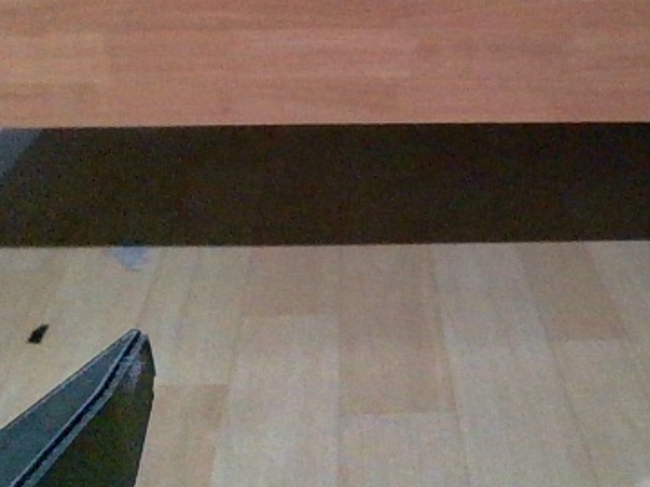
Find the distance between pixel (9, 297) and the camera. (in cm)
99.1 cm.
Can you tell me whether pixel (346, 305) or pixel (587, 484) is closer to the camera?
Pixel (587, 484).
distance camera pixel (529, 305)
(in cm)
94.2 cm.
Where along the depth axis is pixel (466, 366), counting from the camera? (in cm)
86.6 cm.
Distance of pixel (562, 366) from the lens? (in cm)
85.6 cm.
